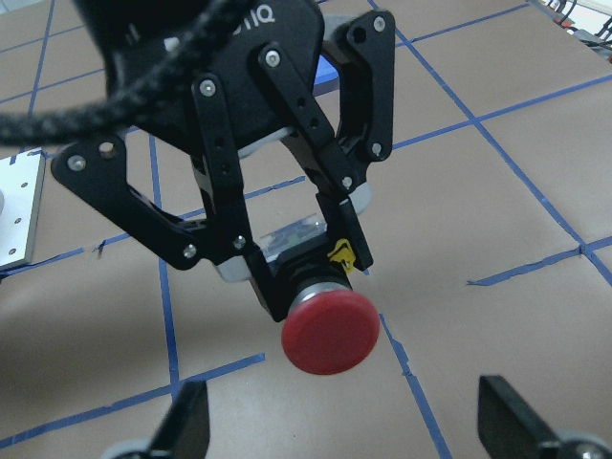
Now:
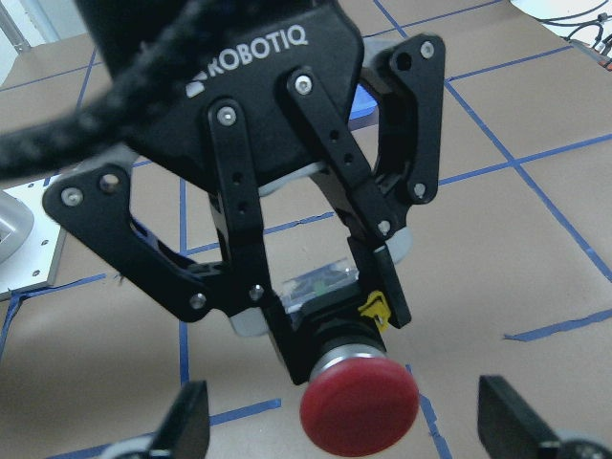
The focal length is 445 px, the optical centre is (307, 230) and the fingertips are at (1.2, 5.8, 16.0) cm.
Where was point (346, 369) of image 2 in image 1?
[318, 301]
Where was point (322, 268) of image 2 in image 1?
[295, 223]
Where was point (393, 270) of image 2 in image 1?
[356, 219]
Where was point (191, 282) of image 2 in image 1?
[183, 235]
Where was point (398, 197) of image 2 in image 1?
[358, 156]
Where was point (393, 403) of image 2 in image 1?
[357, 325]
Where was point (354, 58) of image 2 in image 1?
[315, 33]
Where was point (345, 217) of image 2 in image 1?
[314, 176]
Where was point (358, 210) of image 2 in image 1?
[324, 168]
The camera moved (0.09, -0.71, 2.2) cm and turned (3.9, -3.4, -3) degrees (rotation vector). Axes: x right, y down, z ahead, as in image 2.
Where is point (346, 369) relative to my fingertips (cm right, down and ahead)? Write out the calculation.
In image 1: (318, 301)
Lens distortion: small
Without the rotation = (318, 301) rotated by (-3.9, 3.4, 3) degrees = (340, 334)
Shift in y = 334 − 369 = -35 px
Pixels from centre = 334 − 230 = 104 px
Depth = (focal length × move down − pixels from centre × move ahead) / shift = (445 × (-0.71) − 104 × 2.2) / (-35) = (-315.95 − 228.8) / (-35) = -544.75 / (-35) = 15.6 cm
Right of the camera = (x − centre x) × depth / focal length = (346 − 307) × 15.6 / 445 = 1.4 cm
Down from the camera = (y − centre y) × depth / focal length = (369 − 230) × 15.6 / 445 = 4.9 cm
From the fingertips = (right, down, depth) − fingertips = (1.4, 4.9, 15.6) − (1.2, 5.8, 16.0) = (0.2, -0.9, -0.4) cm
Would closing now pinch that exact spot? yes
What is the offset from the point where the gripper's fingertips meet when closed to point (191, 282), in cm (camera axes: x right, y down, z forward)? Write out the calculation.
In image 1: (183, 235)
Lens distortion: small
Without the rotation = (183, 235) rotated by (-3.9, 3.4, 3) degrees = (210, 259)
Shift in y = 259 − 282 = -23 px
Pixels from centre = 259 − 230 = 29 px
Depth = (focal length × move down − pixels from centre × move ahead) / shift = (445 × (-0.71) − 29 × 2.2) / (-23) = (-315.95 − 63.8) / (-23) = -379.75 / (-23) = 16.5 cm
Right of the camera = (x − centre x) × depth / focal length = (191 − 307) × 16.5 / 445 = -4.3 cm
Down from the camera = (y − centre y) × depth / focal length = (282 − 230) × 16.5 / 445 = 1.9 cm
From the fingertips = (right, down, depth) − fingertips = (-4.3, 1.9, 16.5) − (1.2, 5.8, 16.0) = (-5.5, -3.9, 0.5) cm
Would closing now pinch that exact spot? no
